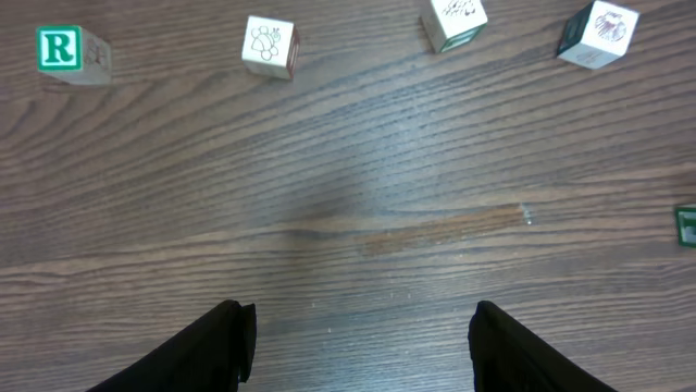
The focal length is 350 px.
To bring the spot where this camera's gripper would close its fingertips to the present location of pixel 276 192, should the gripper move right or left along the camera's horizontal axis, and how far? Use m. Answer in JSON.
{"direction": "left", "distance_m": 0.053}

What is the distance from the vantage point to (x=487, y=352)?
7.7 cm

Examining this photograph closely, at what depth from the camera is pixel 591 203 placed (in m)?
0.26

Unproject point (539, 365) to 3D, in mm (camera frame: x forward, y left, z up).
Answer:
(61, -33, -29)

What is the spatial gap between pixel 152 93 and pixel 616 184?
35.4 cm

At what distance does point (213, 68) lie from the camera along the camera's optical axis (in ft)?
0.86

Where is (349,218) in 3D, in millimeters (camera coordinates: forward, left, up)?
(264, -1, -16)

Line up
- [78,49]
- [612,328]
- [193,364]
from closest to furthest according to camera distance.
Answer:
1. [193,364]
2. [78,49]
3. [612,328]

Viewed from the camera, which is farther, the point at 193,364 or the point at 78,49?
the point at 78,49

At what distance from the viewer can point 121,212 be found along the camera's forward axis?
26.5 centimetres

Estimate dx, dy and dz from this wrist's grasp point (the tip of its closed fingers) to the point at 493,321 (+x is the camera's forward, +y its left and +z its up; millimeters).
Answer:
(-18, -33, 6)

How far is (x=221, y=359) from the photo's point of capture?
88 mm

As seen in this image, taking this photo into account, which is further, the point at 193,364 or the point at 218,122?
the point at 218,122

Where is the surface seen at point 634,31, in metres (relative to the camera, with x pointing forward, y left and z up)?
(0.260, -0.212, 0.123)

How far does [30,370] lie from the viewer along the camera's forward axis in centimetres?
26.7

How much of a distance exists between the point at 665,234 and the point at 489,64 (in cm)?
18.3

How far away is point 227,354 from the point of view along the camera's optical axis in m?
0.09

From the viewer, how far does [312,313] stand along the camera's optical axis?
0.870ft

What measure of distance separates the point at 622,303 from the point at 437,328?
0.14 m

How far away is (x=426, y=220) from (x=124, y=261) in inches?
9.06

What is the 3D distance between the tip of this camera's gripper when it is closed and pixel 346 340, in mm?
186

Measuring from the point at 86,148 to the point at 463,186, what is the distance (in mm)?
285

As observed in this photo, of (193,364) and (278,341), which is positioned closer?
(193,364)

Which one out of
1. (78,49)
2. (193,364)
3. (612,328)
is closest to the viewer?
(193,364)

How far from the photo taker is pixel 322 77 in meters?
0.26

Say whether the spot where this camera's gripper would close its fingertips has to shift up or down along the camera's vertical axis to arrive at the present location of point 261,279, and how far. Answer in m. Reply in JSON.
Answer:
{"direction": "down", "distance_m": 0.028}

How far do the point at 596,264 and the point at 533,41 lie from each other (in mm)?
173
